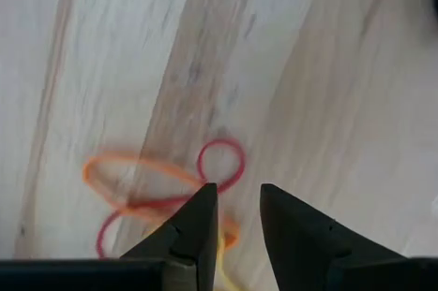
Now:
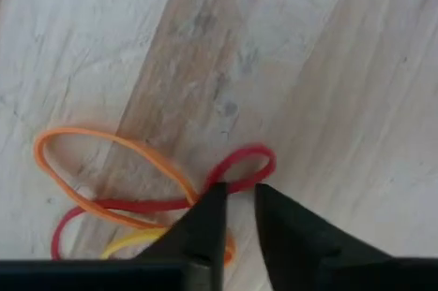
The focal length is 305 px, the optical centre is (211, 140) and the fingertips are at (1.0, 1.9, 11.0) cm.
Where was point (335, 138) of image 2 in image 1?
[305, 144]
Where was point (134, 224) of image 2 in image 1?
[159, 219]
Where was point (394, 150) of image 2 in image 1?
[354, 151]
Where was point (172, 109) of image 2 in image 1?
[179, 134]
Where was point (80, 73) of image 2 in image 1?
[112, 113]
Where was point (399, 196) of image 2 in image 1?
[365, 187]
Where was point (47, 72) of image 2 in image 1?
[90, 115]
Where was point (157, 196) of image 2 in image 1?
[174, 197]
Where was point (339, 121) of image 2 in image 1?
[307, 132]
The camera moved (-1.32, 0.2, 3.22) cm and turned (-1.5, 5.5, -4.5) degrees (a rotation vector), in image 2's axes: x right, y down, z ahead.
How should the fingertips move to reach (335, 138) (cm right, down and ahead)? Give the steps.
In image 1: (305, 144)
Lens distortion: small
Corrected for the turn = (305, 144) rotated by (1.5, -5.5, 4.5) degrees = (273, 142)
Disparity in x = 273 - 335 = -62 px
Pixels from centre = 273 - 211 = 62 px
Depth = (focal length · move right - pixels from centre · move ahead) / disparity = (305 · (-1.32) - 62 · 3.22) / (-62) = (-402.6 - 199.64) / (-62) = -602.24 / (-62) = 9.7 cm
Right of the camera = (x - centre x) · depth / focal length = (335 - 211) · 9.7 / 305 = 3.9 cm
Down from the camera = (y - centre y) · depth / focal length = (138 - 140) · 9.7 / 305 = -0.1 cm
From the fingertips = (right, down, depth) - fingertips = (3.9, -0.1, 9.7) - (1.0, 1.9, 11.0) = (2.9, -2.0, -1.3) cm
Would closing now pinch that exact spot? no
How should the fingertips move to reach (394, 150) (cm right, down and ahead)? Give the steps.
In image 1: (354, 151)
Lens distortion: small
Corrected for the turn = (354, 151) rotated by (1.5, -5.5, 4.5) degrees = (319, 152)
Disparity in x = 319 - 394 = -75 px
Pixels from centre = 319 - 211 = 108 px
Depth = (focal length · move right - pixels from centre · move ahead) / disparity = (305 · (-1.32) - 108 · 3.22) / (-75) = (-402.6 - 347.76) / (-75) = -750.36 / (-75) = 10.0 cm
Right of the camera = (x - centre x) · depth / focal length = (394 - 211) · 10.0 / 305 = 6.0 cm
Down from the camera = (y - centre y) · depth / focal length = (150 - 140) · 10.0 / 305 = 0.3 cm
From the fingertips = (right, down, depth) - fingertips = (6.0, 0.3, 10.0) - (1.0, 1.9, 11.0) = (5.0, -1.6, -1.0) cm
Would closing now pinch that exact spot? no
